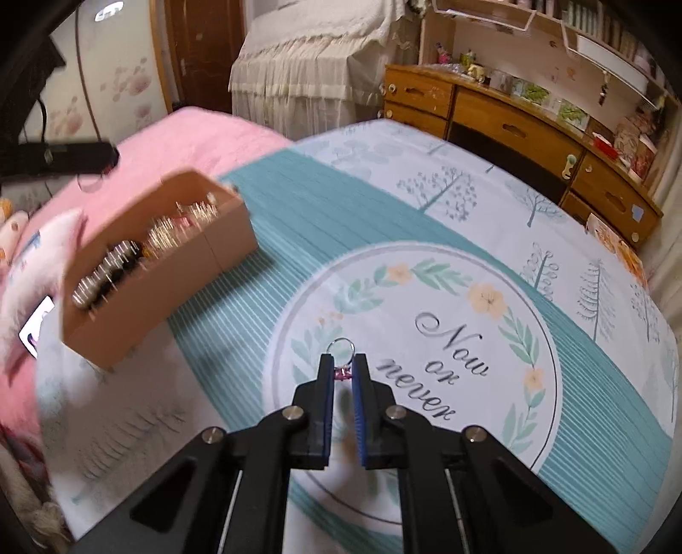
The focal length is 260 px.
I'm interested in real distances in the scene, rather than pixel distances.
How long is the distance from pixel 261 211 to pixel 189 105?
3154mm

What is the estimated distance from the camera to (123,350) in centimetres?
14.1

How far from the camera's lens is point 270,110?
1323 millimetres

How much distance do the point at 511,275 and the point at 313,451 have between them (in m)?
0.202

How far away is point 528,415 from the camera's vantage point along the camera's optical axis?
0.394 ft

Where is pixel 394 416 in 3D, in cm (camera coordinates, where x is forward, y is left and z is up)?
(7.6, -1.7, -3.9)

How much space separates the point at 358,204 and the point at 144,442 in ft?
0.856

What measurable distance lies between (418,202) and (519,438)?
22.0cm

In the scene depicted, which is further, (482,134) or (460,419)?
(482,134)

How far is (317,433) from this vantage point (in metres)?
0.073

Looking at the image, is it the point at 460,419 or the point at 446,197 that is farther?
the point at 446,197

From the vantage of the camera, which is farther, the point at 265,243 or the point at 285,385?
the point at 265,243

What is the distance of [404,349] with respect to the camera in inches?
5.96

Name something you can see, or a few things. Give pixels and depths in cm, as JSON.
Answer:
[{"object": "pink stone", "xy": [343, 373], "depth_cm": 13.7}]

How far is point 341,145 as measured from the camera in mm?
321

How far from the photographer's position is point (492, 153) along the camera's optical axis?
71.9cm

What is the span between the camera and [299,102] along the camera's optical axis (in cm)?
114.1

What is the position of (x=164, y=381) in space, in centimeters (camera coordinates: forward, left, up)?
(13.6, 11.7, -5.8)
